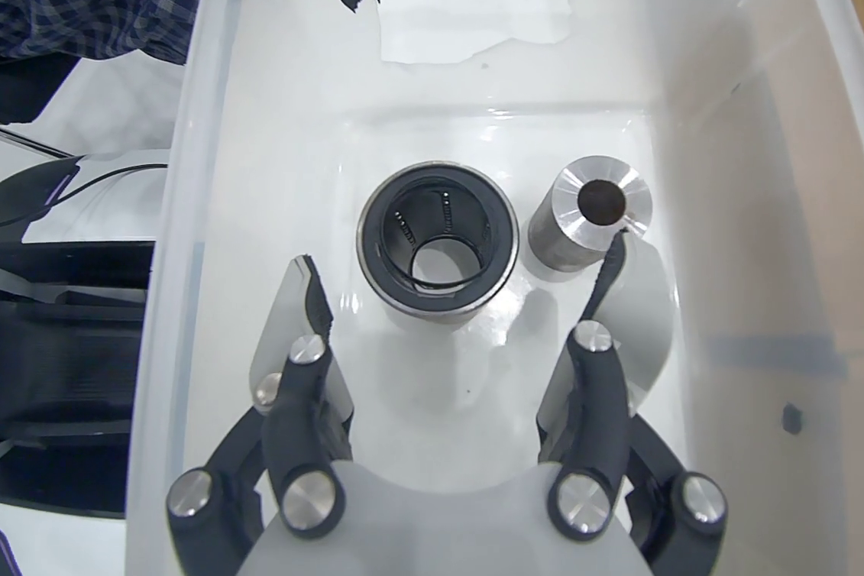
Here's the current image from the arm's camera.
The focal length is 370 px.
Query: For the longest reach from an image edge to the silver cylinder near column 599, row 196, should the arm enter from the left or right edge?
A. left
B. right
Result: A. left
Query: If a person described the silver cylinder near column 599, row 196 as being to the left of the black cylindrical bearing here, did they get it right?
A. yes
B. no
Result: B. no
